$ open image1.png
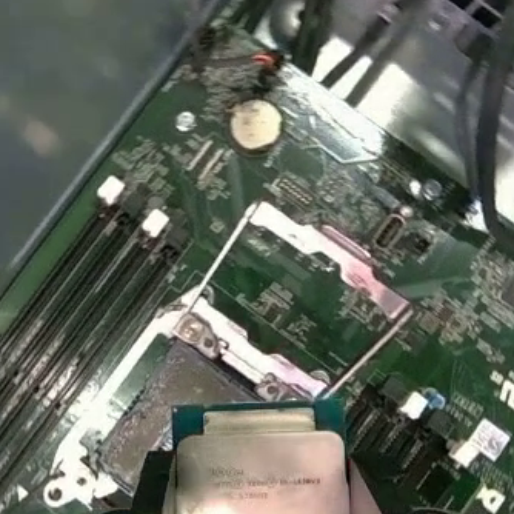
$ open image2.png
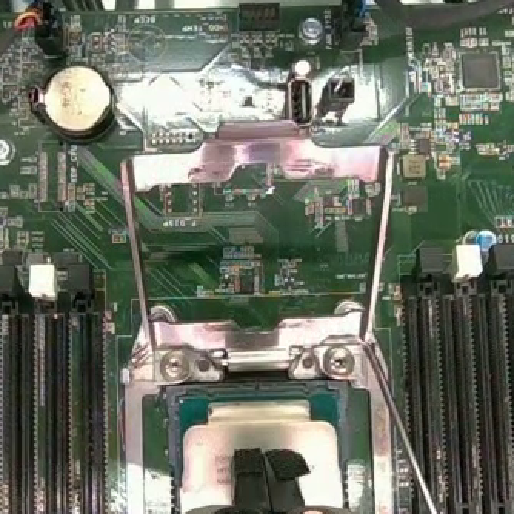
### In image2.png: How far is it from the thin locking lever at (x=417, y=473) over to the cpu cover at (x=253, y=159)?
10.1 centimeters

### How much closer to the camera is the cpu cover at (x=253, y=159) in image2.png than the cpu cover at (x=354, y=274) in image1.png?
5.9 centimeters

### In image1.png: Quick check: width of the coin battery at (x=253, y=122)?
2.1 centimeters

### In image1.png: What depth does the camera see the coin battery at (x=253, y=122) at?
23.7 centimeters

